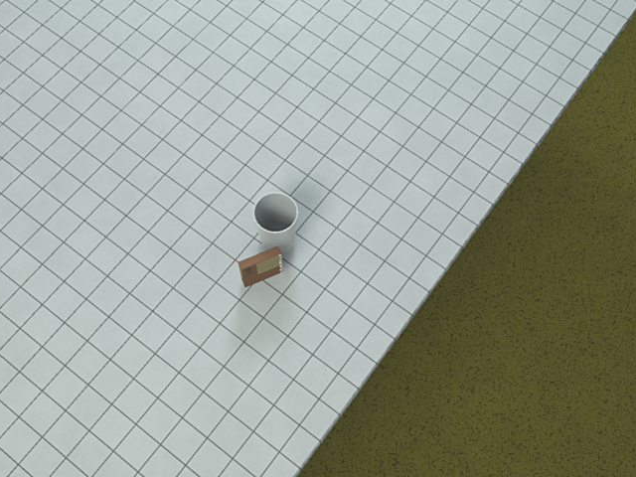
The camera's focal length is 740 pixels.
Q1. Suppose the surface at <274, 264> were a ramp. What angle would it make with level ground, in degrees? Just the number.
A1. 90

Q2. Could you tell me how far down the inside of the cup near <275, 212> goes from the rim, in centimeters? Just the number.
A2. 7.1

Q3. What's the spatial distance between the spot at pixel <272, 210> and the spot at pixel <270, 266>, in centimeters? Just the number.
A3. 7.3

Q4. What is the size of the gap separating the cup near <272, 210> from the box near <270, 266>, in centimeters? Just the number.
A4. 1.0

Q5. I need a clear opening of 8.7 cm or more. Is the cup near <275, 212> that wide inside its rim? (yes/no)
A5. No

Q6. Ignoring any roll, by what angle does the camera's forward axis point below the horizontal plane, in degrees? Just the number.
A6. 67

